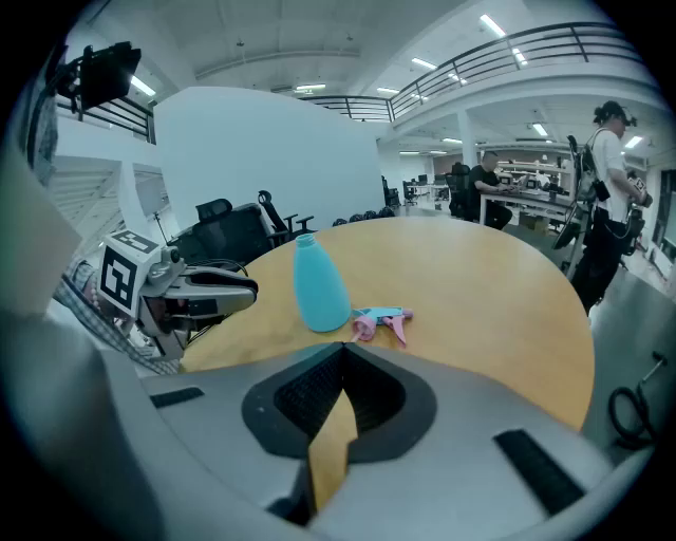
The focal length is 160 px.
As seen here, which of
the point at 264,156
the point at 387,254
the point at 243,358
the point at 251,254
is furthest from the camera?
the point at 264,156

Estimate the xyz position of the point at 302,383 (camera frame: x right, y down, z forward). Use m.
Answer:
(-0.019, 0.056, 0.066)

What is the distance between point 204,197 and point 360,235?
248.7cm

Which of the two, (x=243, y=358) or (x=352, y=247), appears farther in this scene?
(x=352, y=247)

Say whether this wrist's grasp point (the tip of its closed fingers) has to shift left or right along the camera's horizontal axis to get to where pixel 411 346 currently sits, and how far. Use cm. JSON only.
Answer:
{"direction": "right", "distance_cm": 9.4}

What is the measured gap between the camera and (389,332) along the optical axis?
0.205 metres

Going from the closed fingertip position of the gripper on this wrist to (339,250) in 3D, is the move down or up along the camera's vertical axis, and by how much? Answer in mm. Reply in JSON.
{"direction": "up", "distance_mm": 102}

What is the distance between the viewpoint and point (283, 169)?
212.7cm

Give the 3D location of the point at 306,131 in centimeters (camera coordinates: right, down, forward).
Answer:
(-57.5, -219.5, 210.2)

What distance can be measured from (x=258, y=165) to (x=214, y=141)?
0.789m

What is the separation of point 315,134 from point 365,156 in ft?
3.462

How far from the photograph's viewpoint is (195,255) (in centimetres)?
141.6

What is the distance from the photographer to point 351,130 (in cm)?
245.1

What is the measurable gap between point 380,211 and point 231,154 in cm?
271.8

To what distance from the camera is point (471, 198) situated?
62.10 inches

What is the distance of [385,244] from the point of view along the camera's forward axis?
1.628ft

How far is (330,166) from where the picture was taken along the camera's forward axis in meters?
2.441

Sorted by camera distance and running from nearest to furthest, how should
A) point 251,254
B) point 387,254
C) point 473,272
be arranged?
1. point 473,272
2. point 387,254
3. point 251,254

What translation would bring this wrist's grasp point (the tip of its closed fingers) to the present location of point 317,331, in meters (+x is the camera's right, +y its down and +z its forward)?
(-0.030, 0.045, 0.122)

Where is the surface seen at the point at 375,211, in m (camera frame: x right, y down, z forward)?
(0.671, -1.095, 3.071)

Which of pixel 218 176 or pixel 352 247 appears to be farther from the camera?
pixel 218 176

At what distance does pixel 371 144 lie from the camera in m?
2.707

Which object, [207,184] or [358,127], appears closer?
[207,184]

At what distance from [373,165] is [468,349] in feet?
11.303

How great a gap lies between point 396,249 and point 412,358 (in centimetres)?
39.9

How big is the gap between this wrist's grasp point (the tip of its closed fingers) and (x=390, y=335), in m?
0.125

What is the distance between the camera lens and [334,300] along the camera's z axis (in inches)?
8.47
